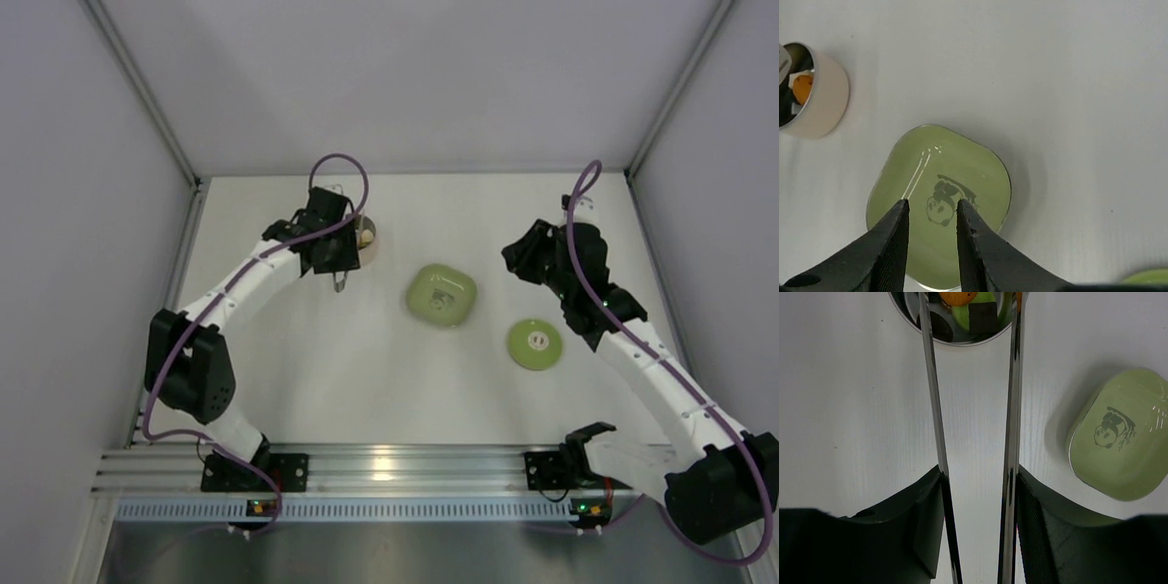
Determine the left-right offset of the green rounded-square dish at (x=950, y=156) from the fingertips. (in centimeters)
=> right 1.5
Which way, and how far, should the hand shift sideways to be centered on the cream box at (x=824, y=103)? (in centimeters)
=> left 13.5
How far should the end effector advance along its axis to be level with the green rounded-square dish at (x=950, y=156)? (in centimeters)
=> 17.2
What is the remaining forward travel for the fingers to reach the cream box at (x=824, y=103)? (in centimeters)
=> 26.1
